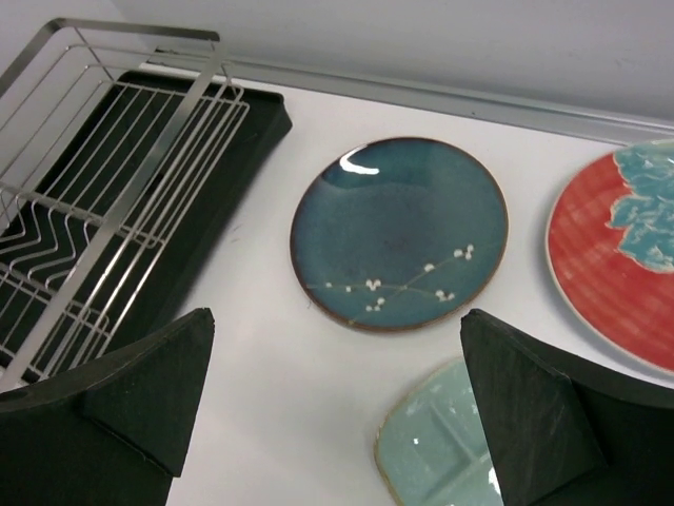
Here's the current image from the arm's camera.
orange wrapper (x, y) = orange wrapper not found
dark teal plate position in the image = 400,233
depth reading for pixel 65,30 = 56.7cm
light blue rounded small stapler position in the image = no light blue rounded small stapler in this image
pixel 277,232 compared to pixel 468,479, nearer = pixel 468,479
